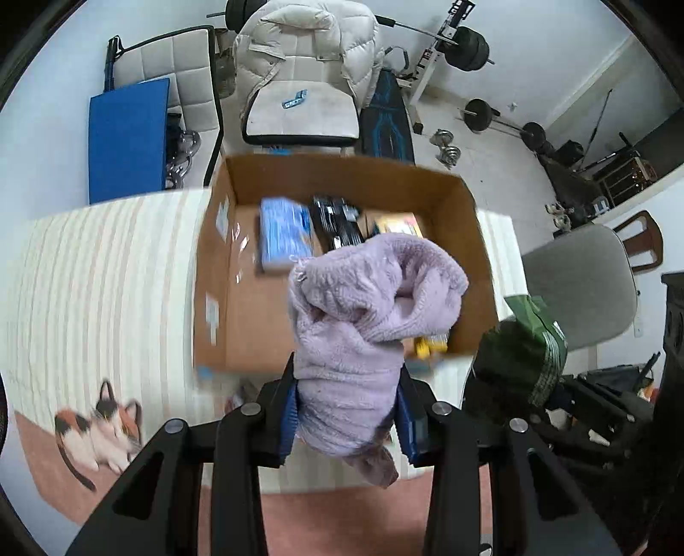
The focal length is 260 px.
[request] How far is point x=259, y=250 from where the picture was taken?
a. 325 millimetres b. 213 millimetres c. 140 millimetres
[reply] a. 325 millimetres
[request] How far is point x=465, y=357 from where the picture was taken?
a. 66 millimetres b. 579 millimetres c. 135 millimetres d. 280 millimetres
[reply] d. 280 millimetres
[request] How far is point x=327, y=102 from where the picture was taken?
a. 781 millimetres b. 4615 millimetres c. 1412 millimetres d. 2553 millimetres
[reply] a. 781 millimetres
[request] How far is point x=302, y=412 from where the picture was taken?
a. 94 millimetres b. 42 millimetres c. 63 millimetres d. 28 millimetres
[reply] a. 94 millimetres
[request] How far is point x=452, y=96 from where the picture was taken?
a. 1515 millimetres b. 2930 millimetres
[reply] a. 1515 millimetres
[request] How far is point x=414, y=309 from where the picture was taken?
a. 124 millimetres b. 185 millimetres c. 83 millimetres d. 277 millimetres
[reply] c. 83 millimetres
